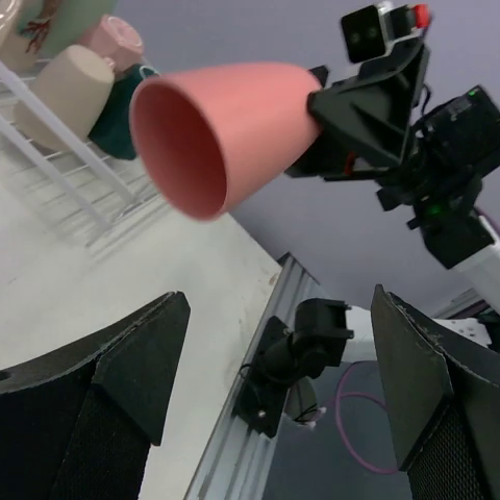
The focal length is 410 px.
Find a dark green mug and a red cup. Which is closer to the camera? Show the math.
Dark green mug: pixel (110, 132), depth ≈ 52.6 cm
Red cup: pixel (218, 130), depth ≈ 18.4 cm
Compare the depths: 18.4 < 52.6
Answer: red cup
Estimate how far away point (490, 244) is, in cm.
41.0
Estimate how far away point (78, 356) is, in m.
0.087
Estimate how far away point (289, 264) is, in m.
0.836
